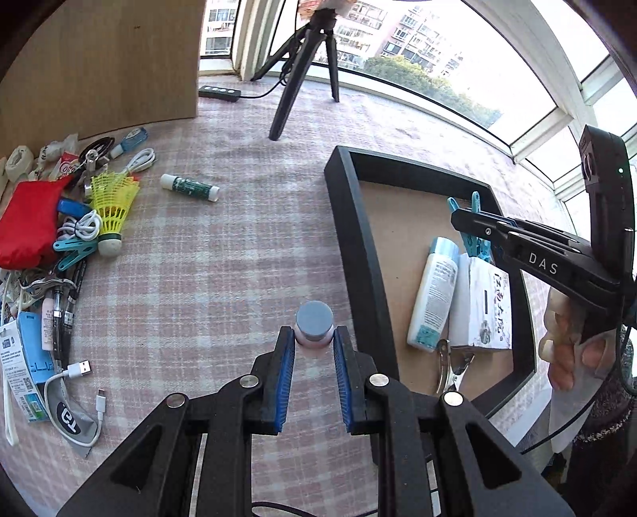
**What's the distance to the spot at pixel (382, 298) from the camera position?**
Approximately 8.0 inches.

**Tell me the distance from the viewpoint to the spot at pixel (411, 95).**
Looks like 16.7 inches.

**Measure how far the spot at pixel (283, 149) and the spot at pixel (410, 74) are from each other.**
About 15.2 inches apart.

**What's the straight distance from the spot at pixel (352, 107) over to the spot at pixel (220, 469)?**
Just about 18.5 inches.

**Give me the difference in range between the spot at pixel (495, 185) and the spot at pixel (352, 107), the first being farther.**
Close to 3.8 inches.

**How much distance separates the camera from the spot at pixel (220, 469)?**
It's roughly 1.6 inches from the lens.

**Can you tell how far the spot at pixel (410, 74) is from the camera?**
Somewhere near 14.9 inches.

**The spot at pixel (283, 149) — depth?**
11.1 inches.

